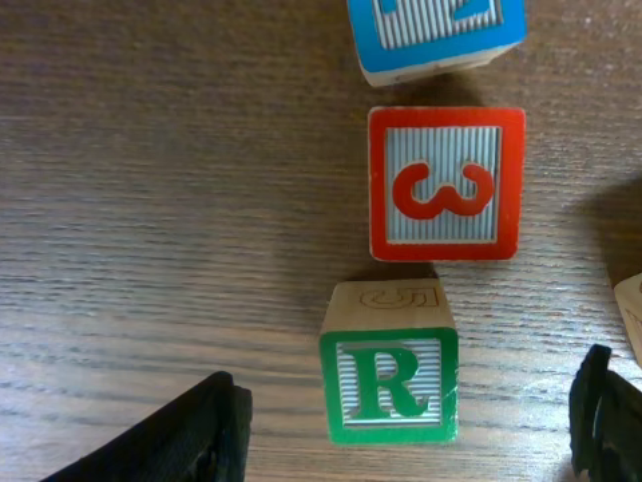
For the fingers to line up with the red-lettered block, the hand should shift 1.1 centimetres to the right.
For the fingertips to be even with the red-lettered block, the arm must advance 1.1 centimetres.
